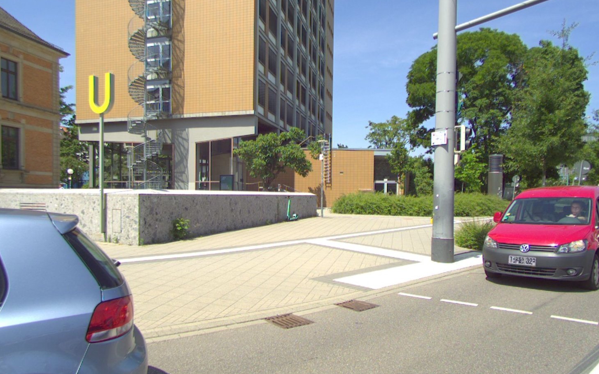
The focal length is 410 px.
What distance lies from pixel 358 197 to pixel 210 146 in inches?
734

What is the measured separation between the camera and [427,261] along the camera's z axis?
9754 mm

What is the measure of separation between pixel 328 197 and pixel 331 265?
90.1 feet

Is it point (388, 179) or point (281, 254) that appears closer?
point (281, 254)

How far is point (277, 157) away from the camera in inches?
1273

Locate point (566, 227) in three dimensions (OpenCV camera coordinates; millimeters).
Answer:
(4652, 690, 7586)

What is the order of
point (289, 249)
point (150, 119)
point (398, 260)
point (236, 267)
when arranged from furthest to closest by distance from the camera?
point (150, 119) > point (289, 249) > point (398, 260) > point (236, 267)

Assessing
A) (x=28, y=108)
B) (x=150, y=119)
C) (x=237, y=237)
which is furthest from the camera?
(x=150, y=119)

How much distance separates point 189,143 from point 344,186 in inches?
545

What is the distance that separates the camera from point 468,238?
1284 centimetres

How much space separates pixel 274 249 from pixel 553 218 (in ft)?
19.9

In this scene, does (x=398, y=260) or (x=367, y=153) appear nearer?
(x=398, y=260)

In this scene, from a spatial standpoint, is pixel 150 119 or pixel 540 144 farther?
pixel 150 119

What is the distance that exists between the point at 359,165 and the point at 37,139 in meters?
24.8

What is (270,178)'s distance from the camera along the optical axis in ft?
109

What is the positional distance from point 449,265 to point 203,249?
577cm

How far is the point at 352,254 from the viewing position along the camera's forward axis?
10365mm

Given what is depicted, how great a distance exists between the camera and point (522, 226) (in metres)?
8.03

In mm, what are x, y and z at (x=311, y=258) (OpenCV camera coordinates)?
(274, 1596, 9432)

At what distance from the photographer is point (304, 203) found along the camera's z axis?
21.8 m

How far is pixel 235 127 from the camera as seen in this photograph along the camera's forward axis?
33881 mm

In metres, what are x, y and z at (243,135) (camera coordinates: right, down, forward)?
(-4.72, -4.14, 33.98)

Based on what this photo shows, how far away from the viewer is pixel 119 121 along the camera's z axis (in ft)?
119
